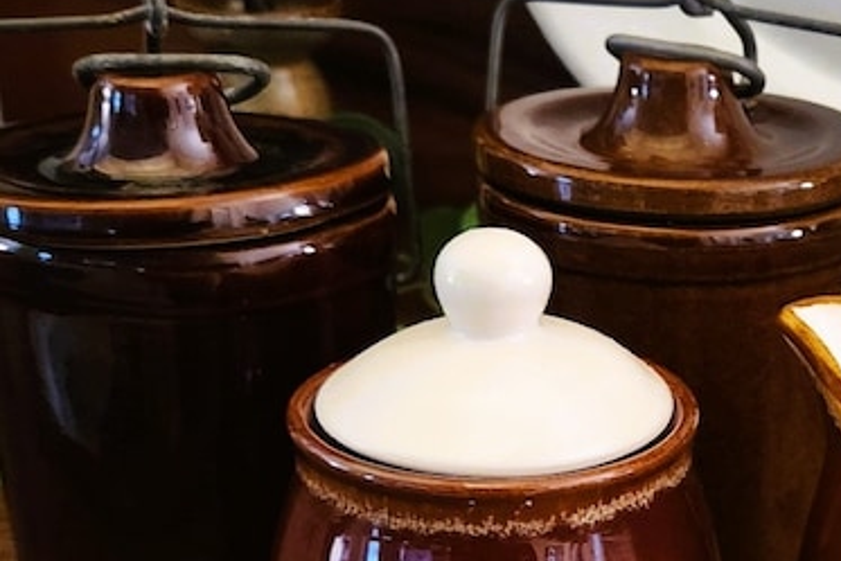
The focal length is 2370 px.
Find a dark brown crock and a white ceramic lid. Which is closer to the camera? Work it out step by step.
Dark brown crock: pixel (697, 264), depth ≈ 48.3 cm
White ceramic lid: pixel (492, 377), depth ≈ 41.5 cm
Comparison: 41.5 < 48.3
Closer to the camera: white ceramic lid
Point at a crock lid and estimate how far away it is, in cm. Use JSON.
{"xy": [675, 143], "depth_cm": 49.0}
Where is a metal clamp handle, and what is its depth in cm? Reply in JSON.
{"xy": [738, 16], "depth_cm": 53.0}
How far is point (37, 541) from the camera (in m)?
0.498
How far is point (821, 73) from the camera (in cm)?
63.8
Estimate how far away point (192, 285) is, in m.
0.463
